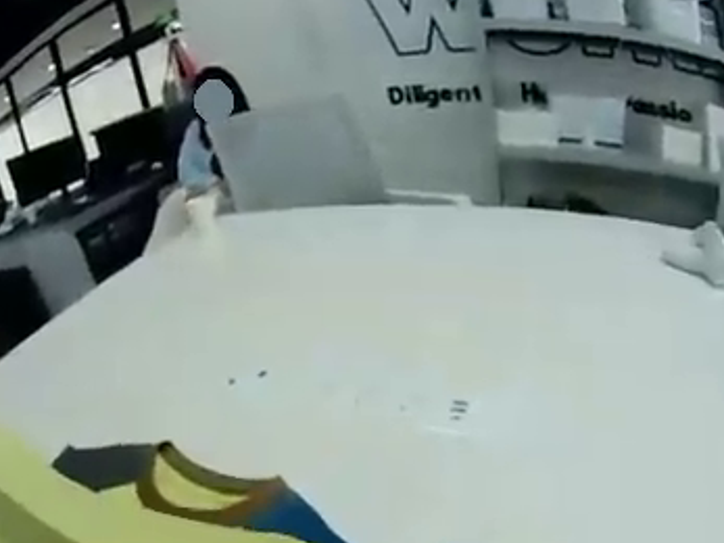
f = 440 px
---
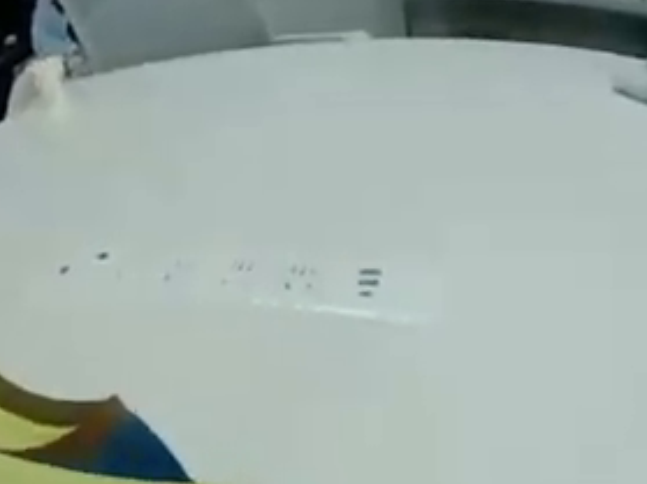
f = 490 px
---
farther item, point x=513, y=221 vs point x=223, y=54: Point x=223, y=54.
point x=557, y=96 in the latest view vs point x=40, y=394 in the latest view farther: Point x=557, y=96 in the latest view.
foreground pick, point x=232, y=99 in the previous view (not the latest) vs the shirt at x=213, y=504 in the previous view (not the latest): The shirt at x=213, y=504 in the previous view (not the latest).
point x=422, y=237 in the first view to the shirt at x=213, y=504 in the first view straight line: 56.1 cm.
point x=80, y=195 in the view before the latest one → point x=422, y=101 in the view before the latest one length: 199.7 cm.
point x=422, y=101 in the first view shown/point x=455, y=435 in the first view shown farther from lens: Point x=422, y=101 in the first view shown.
